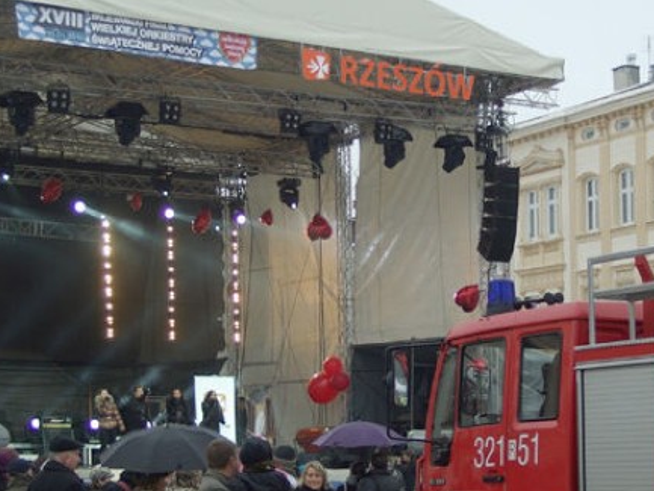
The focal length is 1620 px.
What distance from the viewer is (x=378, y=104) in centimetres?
2514

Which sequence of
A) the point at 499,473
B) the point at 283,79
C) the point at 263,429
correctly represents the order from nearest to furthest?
the point at 499,473
the point at 283,79
the point at 263,429

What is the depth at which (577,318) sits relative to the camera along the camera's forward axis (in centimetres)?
929

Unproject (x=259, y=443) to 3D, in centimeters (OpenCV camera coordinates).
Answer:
(-38, 110, 902)

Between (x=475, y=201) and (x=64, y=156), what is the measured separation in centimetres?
860

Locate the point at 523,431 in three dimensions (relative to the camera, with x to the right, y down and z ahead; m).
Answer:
(1.16, 1.10, 9.51)

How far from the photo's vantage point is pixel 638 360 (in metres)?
8.70

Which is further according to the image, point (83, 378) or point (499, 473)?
point (83, 378)

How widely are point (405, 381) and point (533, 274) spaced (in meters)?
38.8

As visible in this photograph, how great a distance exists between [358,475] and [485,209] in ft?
37.1

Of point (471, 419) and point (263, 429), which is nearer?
point (471, 419)

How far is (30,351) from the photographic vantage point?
32.8m

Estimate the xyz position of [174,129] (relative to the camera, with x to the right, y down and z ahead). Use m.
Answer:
(-2.72, -2.08, 29.07)

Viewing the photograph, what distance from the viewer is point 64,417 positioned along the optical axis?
3205cm

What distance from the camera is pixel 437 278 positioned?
26.2 meters

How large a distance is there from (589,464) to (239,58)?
14.1 metres

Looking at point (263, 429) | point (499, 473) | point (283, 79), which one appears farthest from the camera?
point (263, 429)

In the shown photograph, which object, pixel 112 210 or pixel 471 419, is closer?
pixel 471 419

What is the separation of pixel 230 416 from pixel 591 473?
21.3 metres

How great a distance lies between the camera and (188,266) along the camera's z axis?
32.8m

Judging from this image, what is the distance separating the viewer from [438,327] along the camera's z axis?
86.0 feet

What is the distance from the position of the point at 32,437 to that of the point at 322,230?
8201 mm

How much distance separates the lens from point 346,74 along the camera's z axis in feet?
75.5
